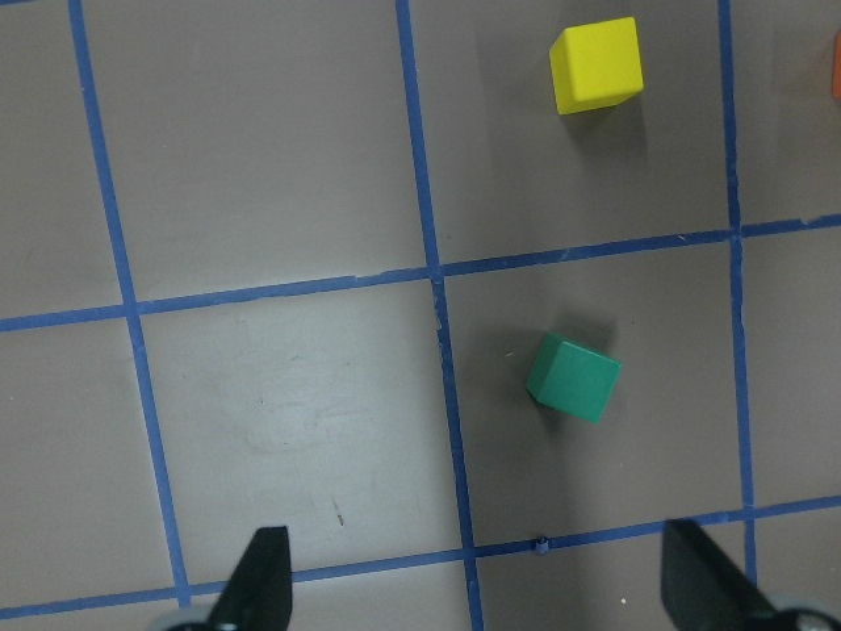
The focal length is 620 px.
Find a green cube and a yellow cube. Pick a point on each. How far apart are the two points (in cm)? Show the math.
Green cube: pixel (573, 376), depth ≈ 43.6 cm
Yellow cube: pixel (598, 65), depth ≈ 41.5 cm
Difference in the image plane ≈ 21.3 cm
Depth difference = 43.6 − 41.5 = 2.1 cm
Total distance = √(difference in the image plane² + depth difference²) = √(21.3² + 2.1²) = 21.4 cm
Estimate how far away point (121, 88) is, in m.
0.442
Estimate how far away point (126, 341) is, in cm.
47.6
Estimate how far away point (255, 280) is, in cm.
47.2
